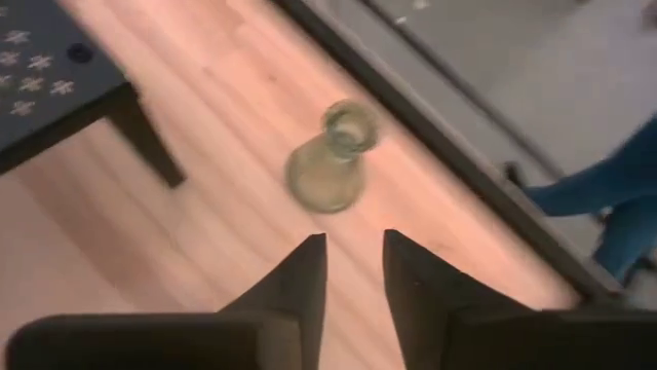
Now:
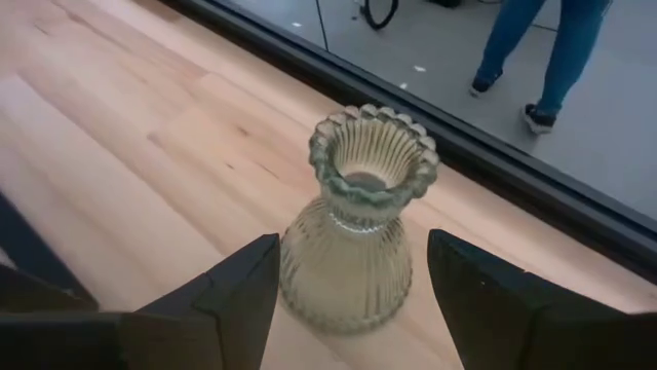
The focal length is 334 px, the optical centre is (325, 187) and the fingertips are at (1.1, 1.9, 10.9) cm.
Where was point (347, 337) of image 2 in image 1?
[320, 213]
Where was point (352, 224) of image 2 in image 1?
[336, 155]
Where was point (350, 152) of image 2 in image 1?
[343, 124]
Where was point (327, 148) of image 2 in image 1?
[334, 115]
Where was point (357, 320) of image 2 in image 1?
[328, 205]
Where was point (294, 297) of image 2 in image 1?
[297, 187]
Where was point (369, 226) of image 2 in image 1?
[344, 158]
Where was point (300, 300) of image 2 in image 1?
[300, 190]
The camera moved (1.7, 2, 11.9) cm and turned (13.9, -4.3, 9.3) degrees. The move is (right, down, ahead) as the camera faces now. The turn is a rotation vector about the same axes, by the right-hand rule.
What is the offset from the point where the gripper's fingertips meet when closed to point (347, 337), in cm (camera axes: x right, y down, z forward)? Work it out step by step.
Match in image 1: (320, 213)
Lens distortion: small
With the camera's turn undone = (320, 213) rotated by (-13.9, 4.3, -9.3) degrees = (357, 296)
Shift in y = 296 - 337 = -41 px
Pixels from centre = 296 - 187 = 109 px
Depth = (focal length * move down - pixels from centre * move ahead) / shift = (334 * 2 - 109 * 11.9) / (-41) = (668 - 1297.1) / (-41) = -629.1 / (-41) = 15.3 cm
Right of the camera = (x - centre x) * depth / focal length = (347 - 325) * 15.3 / 334 = 1.0 cm
Down from the camera = (y - centre y) * depth / focal length = (337 - 187) * 15.3 / 334 = 6.9 cm
Offset = (right, down, depth) - fingertips = (1.0, 6.9, 15.3) - (1.1, 1.9, 10.9) = (-0.1, 5.0, 4.4) cm
Would the fingertips close on that exact spot? no
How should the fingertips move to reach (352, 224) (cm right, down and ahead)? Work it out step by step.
Match in image 1: (336, 155)
Lens distortion: small
With the camera's turn undone = (336, 155) rotated by (-13.9, 4.3, -9.3) degrees = (363, 233)
Shift in x = 363 - 352 = 11 px
Pixels from centre = 363 - 325 = 38 px
Depth = (focal length * move right - pixels from centre * move ahead) / shift = (334 * 1.7 - 38 * 11.9) / 11 = (567.8 - 452.2) / 11 = 115.6 / 11 = 10.5 cm
Right of the camera = (x - centre x) * depth / focal length = (352 - 325) * 10.5 / 334 = 0.8 cm
Down from the camera = (y - centre y) * depth / focal length = (224 - 187) * 10.5 / 334 = 1.2 cm
Offset = (right, down, depth) - fingertips = (0.8, 1.2, 10.5) - (1.1, 1.9, 10.9) = (-0.3, -0.7, -0.4) cm
Would the fingertips close on that exact spot? yes
